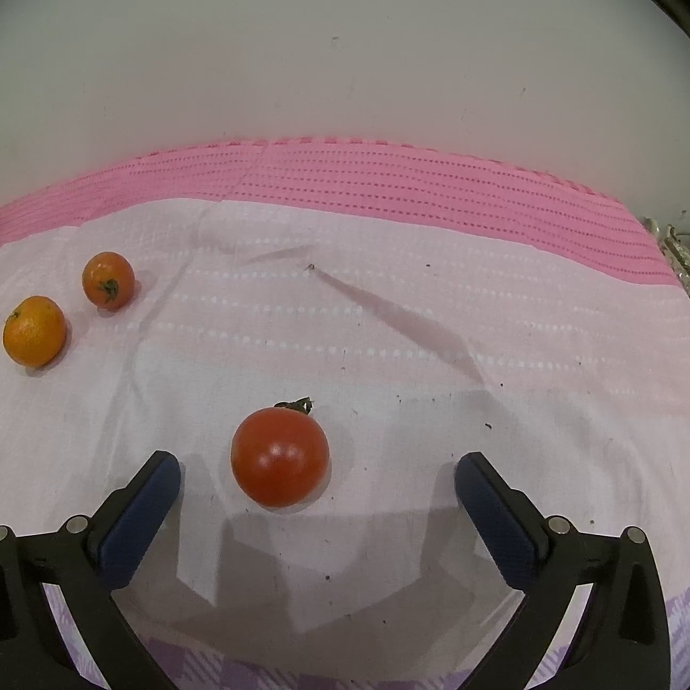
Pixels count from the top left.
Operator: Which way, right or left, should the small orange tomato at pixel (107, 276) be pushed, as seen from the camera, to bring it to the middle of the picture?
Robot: right
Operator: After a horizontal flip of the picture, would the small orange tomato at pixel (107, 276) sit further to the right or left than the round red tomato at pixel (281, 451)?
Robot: right
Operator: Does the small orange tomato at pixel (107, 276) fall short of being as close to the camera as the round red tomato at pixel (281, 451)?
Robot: yes
